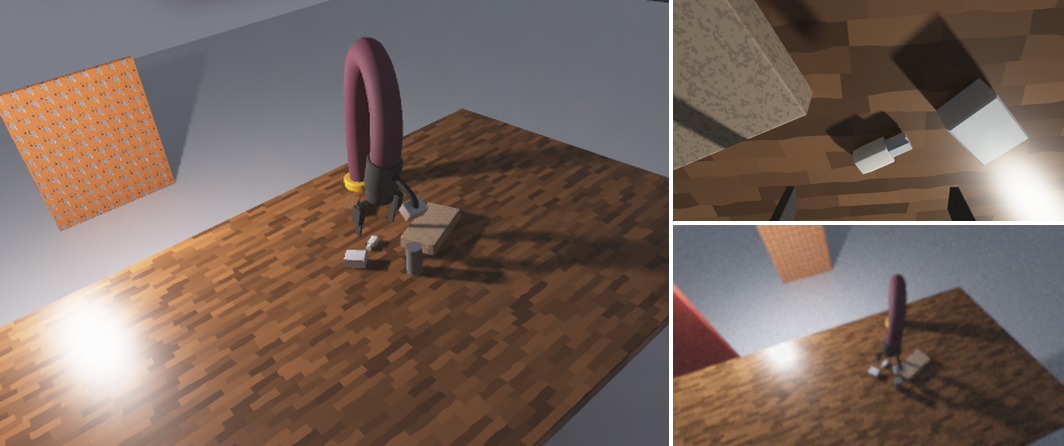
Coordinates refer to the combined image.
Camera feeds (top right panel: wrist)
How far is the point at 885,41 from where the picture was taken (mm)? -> ~140 mm
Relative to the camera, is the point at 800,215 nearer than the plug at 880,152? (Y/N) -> N
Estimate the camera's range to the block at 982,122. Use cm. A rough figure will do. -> ~14 cm
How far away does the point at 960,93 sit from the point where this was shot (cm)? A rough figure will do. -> ~16 cm
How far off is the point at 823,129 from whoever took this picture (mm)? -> ~169 mm
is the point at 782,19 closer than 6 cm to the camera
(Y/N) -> N
